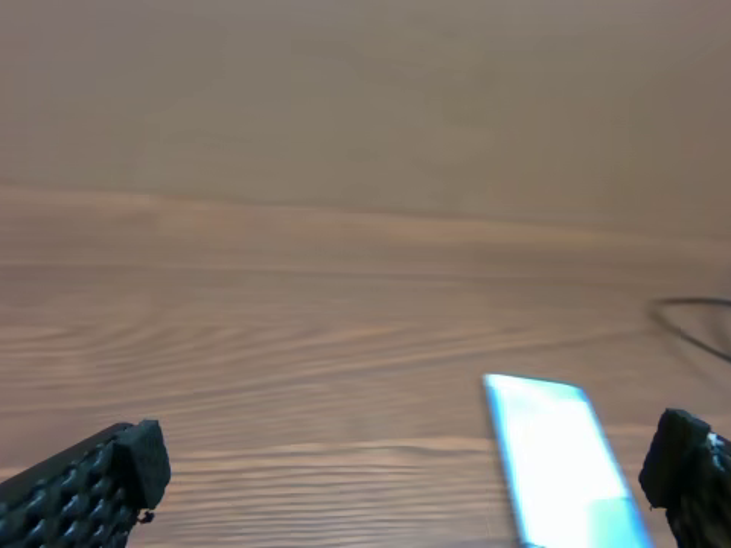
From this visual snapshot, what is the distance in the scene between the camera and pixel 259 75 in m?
0.547

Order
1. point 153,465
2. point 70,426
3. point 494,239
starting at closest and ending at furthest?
point 153,465 < point 70,426 < point 494,239

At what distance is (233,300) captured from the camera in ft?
1.398

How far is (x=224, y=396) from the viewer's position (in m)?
0.332

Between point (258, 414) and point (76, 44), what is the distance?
42.5 centimetres

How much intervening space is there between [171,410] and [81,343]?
0.094 metres

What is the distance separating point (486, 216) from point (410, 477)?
46.5cm

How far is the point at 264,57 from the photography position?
0.539 metres

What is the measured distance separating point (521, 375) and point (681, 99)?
522mm

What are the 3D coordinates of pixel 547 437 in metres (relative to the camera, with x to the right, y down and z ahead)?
(0.125, 0.112, 0.332)

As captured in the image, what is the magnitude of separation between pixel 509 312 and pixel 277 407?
0.837ft

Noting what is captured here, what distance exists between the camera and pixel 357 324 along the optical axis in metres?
0.424

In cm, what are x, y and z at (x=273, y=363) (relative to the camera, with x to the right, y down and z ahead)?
(-6.7, 6.6, 36.8)

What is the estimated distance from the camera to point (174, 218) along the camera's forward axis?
1.770ft

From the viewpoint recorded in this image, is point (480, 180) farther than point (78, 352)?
Yes

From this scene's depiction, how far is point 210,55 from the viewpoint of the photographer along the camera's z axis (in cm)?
52.9

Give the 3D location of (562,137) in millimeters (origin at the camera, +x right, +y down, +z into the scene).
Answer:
(267, -184, 656)

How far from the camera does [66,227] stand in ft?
1.596

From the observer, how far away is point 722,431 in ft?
1.240

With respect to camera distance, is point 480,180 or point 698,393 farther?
point 480,180

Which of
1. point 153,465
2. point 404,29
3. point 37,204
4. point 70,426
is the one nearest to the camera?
point 153,465

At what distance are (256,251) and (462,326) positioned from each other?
21.7cm

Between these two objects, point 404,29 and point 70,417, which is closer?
point 70,417
